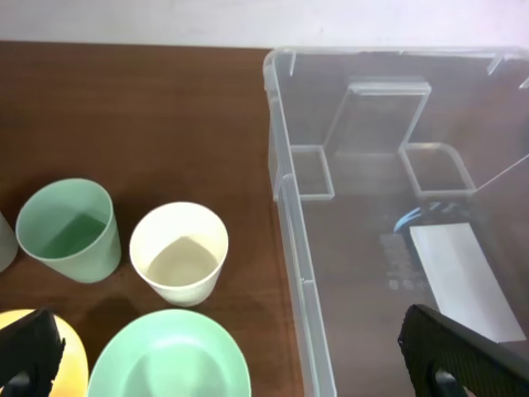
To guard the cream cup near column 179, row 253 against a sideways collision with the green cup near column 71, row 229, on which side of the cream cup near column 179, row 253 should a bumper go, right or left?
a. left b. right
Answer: a. left
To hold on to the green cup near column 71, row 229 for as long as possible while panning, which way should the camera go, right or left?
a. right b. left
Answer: b. left
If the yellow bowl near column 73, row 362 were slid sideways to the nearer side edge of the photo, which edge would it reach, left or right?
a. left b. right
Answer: a. left
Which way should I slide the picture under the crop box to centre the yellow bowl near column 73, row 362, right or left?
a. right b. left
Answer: a. right
